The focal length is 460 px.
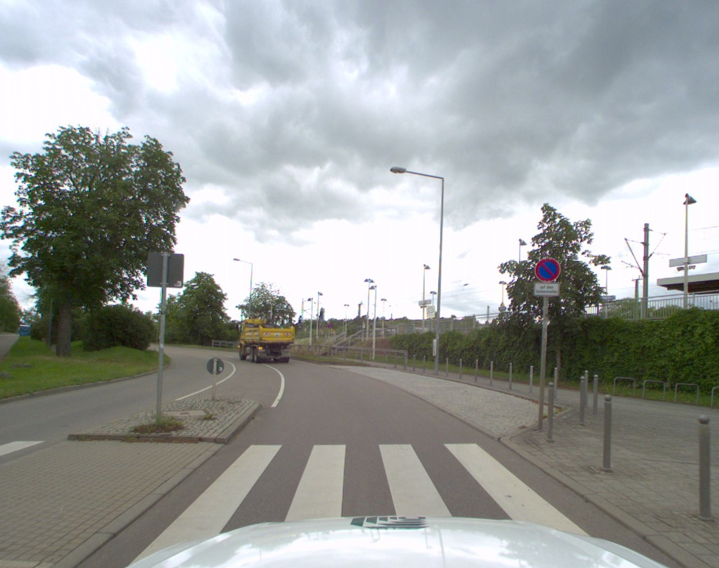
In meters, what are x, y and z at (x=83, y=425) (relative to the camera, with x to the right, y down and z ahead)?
(-5.26, 2.69, 8.76)

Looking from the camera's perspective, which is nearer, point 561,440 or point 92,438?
point 561,440

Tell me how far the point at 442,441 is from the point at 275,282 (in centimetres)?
5662

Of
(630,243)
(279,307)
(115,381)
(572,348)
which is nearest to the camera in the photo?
(115,381)

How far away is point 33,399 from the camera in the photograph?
1260 centimetres

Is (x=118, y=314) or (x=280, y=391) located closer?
(x=280, y=391)

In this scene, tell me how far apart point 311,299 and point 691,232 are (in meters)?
34.5

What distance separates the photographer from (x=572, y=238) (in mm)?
22328

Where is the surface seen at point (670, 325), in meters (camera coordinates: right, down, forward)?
(14.43, 1.92, 20.49)

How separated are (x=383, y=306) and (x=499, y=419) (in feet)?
220

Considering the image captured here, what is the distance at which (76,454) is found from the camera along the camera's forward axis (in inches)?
248

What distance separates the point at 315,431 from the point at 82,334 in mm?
42773

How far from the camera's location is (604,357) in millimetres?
22943

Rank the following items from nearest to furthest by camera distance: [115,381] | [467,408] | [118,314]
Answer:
[467,408] → [115,381] → [118,314]

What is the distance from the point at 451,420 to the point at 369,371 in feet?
50.3

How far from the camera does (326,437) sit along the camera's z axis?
7.38 metres

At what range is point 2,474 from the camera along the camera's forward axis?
537 centimetres

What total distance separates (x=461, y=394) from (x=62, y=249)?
2268 centimetres

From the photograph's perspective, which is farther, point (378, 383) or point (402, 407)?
point (378, 383)

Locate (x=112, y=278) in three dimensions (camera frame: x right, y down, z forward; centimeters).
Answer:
(-1373, -16, 2665)

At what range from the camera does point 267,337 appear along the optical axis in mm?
32464

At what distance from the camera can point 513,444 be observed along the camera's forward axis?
255 inches

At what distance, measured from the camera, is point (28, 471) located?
5.49 metres
